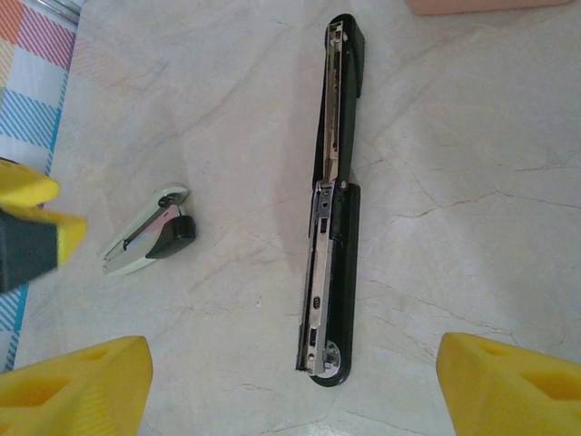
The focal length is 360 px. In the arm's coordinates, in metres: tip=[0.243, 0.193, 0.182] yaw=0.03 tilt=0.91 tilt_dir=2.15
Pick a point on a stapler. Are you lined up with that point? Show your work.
Stapler: pixel (325, 331)
Spot straight below the gripper: (440, 332)
Error right in the image ≈ -0.071 m
Error up in the image ≈ 0.000 m
Image right, in the arm's axes = (cos(yaw), sin(yaw)) = (cos(0.03), sin(0.03)) = (1.000, 0.030)
Image up, in the arm's axes = (-sin(yaw), cos(yaw)) = (-0.030, 1.000)
Move = error right * image right + error up * image up = -0.071 * (1.000, 0.030) + 0.000 * (-0.030, 1.000) = (-0.071, -0.002) m
New position = tip + move = (0.243, 0.193) + (-0.071, -0.002) = (0.172, 0.191) m
Distance to move = sqrt((-0.071)^2 + (-0.002)^2) = 0.071 m
Lined up (within 0.02 m)? 0.071 >= 0.02, so no
